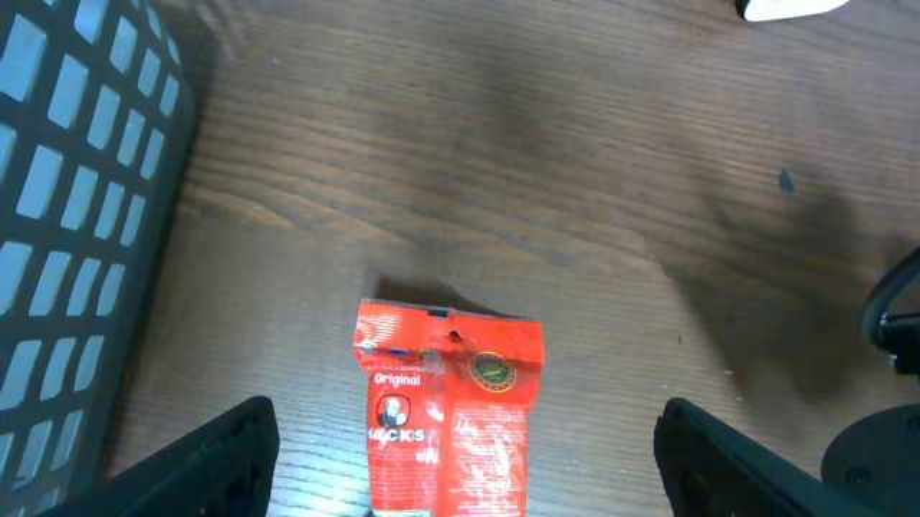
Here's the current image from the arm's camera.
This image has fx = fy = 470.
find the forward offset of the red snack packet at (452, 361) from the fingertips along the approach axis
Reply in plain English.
Ignoring sideways offset, the red snack packet at (452, 361) is ahead of the fingertips along the tool axis by 13.5 cm.
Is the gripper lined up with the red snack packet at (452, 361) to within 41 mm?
No
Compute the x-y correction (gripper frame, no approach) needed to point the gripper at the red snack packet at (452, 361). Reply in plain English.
To center the red snack packet at (452, 361) on the tool axis, the gripper moves 0.6 cm left and 9.1 cm down.
